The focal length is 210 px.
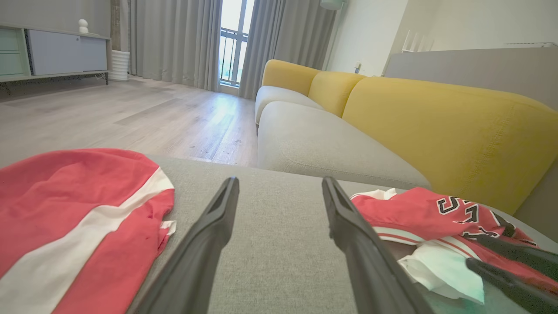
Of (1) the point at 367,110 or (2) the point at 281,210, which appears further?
(1) the point at 367,110

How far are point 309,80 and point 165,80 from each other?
227.2cm

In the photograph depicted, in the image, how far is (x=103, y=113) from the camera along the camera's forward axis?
151.7 cm

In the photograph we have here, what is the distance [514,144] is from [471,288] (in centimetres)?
66.7

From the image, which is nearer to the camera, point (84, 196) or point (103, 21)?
point (84, 196)

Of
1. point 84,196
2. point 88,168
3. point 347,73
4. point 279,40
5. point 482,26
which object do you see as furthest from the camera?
point 279,40

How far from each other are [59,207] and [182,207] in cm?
11.4

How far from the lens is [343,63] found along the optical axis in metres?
2.594

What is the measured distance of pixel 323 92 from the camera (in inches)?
83.40

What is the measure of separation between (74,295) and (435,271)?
1.032 feet

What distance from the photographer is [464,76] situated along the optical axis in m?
1.034

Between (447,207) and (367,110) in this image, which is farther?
(367,110)

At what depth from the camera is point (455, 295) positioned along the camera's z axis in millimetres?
214

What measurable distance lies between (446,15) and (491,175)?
5.048 ft

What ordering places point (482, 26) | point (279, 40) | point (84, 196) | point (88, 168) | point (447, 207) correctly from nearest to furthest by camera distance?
point (84, 196) → point (88, 168) → point (447, 207) → point (482, 26) → point (279, 40)

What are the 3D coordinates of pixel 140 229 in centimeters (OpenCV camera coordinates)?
(-12.7, 5.8, 19.3)

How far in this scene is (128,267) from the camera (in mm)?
168

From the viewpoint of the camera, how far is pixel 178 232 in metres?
0.228

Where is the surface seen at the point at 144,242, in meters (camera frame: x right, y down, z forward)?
(-0.119, 0.068, 0.187)

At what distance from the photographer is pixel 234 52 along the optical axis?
134.38 inches

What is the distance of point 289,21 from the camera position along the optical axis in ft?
10.344

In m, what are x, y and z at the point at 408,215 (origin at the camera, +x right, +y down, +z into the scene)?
(0.162, 0.061, 0.263)

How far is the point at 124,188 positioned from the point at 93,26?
10.706 feet
